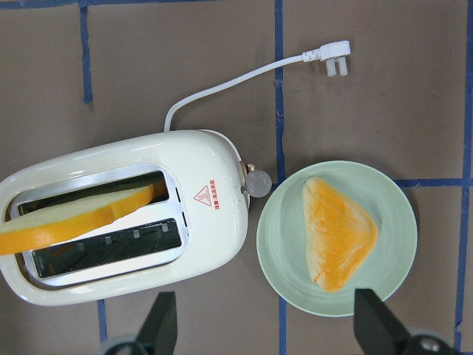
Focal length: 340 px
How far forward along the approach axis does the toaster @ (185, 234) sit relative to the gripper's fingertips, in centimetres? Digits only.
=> 13.6
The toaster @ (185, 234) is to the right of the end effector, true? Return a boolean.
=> False
